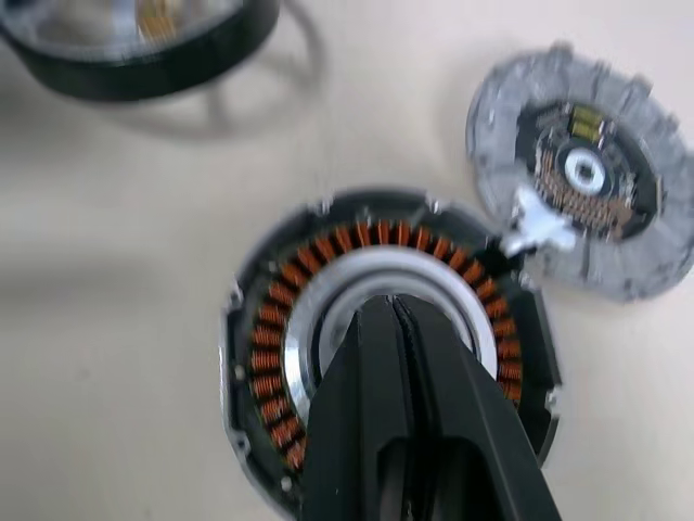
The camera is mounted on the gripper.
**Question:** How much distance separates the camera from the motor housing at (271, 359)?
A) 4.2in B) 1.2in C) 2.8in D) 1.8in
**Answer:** A)

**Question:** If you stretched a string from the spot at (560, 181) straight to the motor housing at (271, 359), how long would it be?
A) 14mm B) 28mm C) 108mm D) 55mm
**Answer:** C)

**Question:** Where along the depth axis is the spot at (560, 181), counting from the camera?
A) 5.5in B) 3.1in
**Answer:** A)

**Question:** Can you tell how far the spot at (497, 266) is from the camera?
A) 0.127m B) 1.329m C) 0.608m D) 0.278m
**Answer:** A)

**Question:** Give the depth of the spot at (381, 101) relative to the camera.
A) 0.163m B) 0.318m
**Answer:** A)

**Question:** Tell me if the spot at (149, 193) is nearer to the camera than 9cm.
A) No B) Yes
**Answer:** A)

